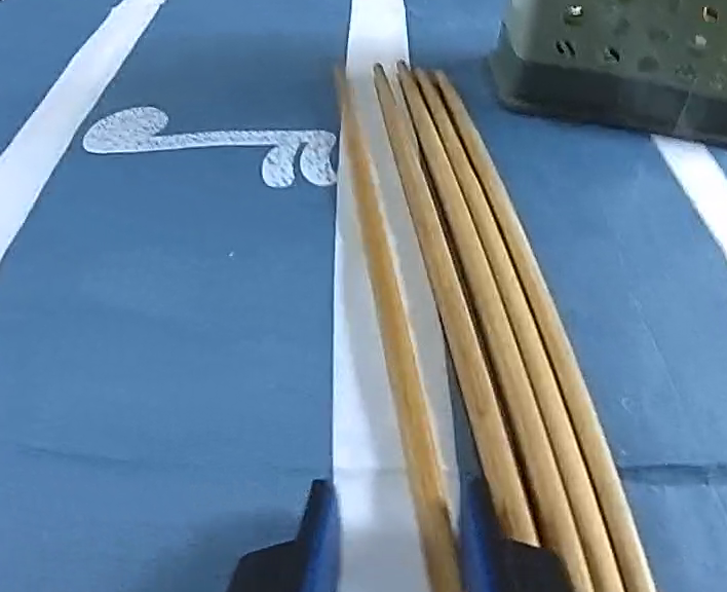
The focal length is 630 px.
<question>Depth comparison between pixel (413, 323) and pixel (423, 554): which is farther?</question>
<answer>pixel (413, 323)</answer>
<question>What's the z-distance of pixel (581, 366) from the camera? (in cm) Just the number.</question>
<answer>15.9</answer>
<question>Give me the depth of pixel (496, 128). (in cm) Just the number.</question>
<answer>23.7</answer>
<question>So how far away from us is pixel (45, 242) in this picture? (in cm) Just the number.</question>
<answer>18.1</answer>
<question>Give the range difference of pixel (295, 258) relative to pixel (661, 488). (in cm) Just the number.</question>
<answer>4.6</answer>
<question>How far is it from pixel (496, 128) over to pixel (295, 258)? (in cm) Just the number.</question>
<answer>10.6</answer>
